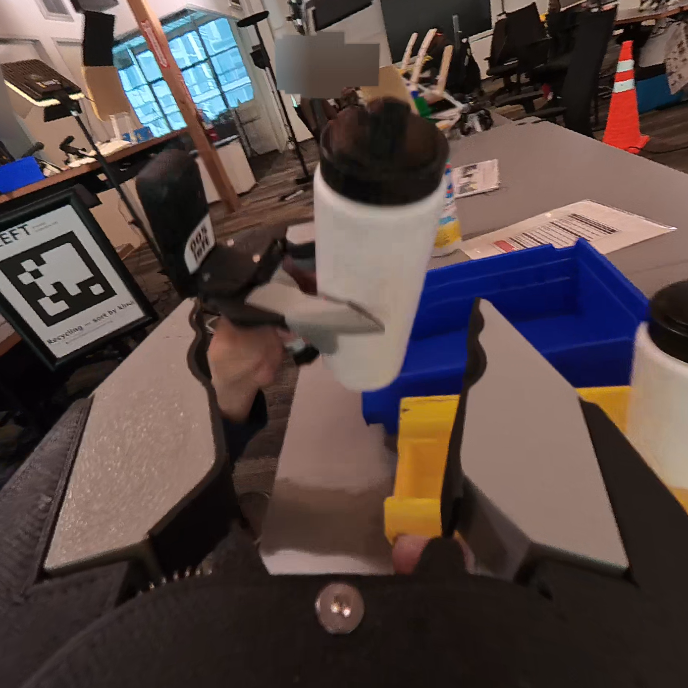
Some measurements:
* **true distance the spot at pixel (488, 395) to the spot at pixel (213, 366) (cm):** 29
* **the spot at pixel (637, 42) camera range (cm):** 389
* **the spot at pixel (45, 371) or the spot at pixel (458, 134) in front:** spot at pixel (45, 371)
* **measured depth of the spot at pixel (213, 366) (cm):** 34
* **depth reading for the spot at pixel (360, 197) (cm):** 19
